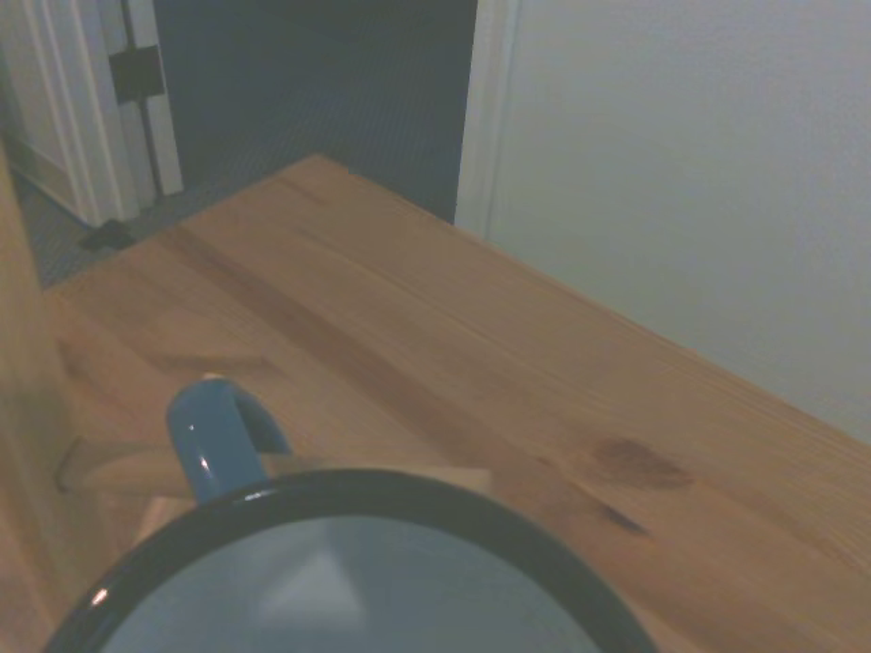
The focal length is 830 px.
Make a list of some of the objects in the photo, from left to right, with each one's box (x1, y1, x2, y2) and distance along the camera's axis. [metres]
1. white door: [0, 0, 182, 227], 1.639 m
2. white door: [457, 0, 871, 442], 0.757 m

